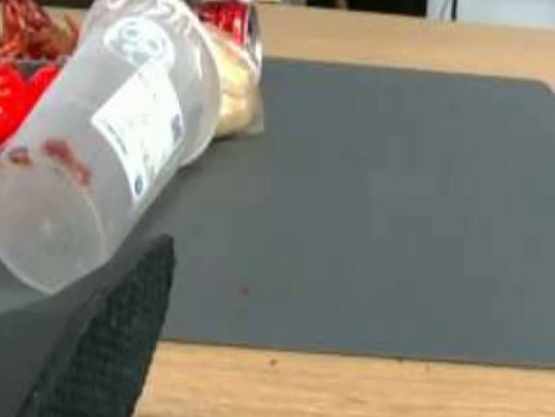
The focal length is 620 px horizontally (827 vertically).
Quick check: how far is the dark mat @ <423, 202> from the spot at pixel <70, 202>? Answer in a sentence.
The Euclidean distance from the dark mat @ <423, 202> to the spot at pixel <70, 202> measures 0.202 metres.
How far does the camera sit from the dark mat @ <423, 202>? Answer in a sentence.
The range from the camera to the dark mat @ <423, 202> is 0.373 metres.
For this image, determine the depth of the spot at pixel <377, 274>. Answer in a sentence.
Measured from the camera, the spot at pixel <377, 274> is 0.309 metres away.
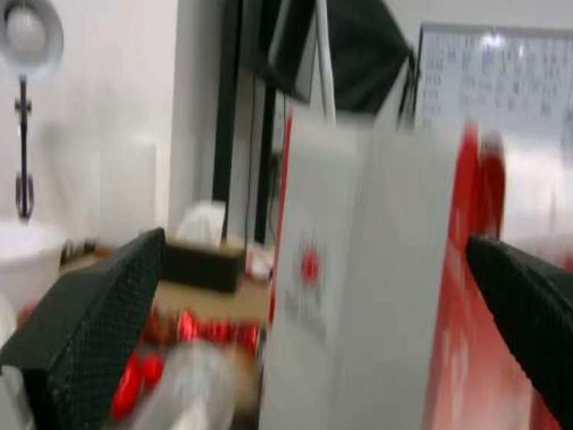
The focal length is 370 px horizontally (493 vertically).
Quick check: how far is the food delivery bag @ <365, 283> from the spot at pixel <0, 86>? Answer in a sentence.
The Euclidean distance from the food delivery bag @ <365, 283> to the spot at pixel <0, 86> measures 1.071 metres.
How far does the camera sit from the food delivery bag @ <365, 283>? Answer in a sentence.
The range from the camera to the food delivery bag @ <365, 283> is 0.215 metres.
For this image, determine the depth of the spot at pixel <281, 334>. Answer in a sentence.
Measured from the camera, the spot at pixel <281, 334> is 0.290 metres away.
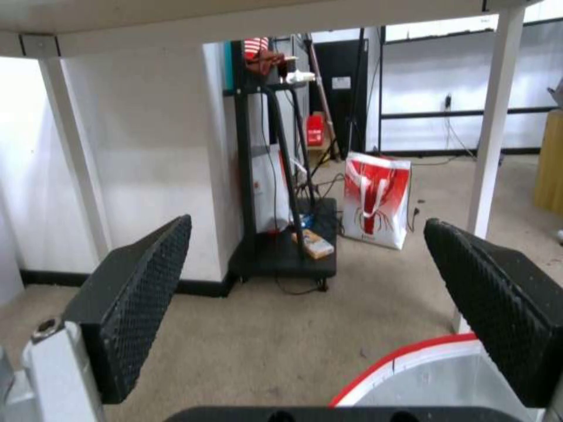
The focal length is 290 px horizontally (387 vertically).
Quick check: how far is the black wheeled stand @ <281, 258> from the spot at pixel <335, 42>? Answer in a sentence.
The Euclidean distance from the black wheeled stand @ <281, 258> to the spot at pixel <335, 42> measures 1.977 metres.
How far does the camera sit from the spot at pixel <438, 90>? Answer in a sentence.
The range from the camera to the spot at pixel <438, 90> is 2.574 metres.
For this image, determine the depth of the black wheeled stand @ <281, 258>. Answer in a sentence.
Measured from the camera, the black wheeled stand @ <281, 258> is 1.089 metres away.
